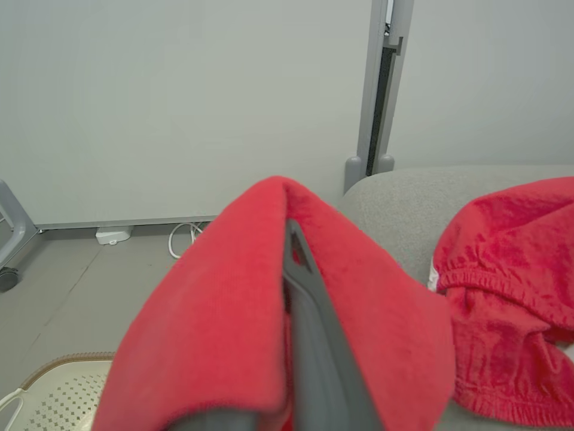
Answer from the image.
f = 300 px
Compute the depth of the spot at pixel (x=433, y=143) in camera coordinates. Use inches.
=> approximately 27.7 in
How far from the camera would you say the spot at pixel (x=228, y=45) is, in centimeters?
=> approximately 56.6 cm
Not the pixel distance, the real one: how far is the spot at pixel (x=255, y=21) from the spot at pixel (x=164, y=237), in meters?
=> approximately 0.630 m
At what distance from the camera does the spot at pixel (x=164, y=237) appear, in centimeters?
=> approximately 87.4 cm
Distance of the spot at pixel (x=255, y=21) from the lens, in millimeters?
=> approximately 542 mm
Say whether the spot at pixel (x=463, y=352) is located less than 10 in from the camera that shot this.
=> yes
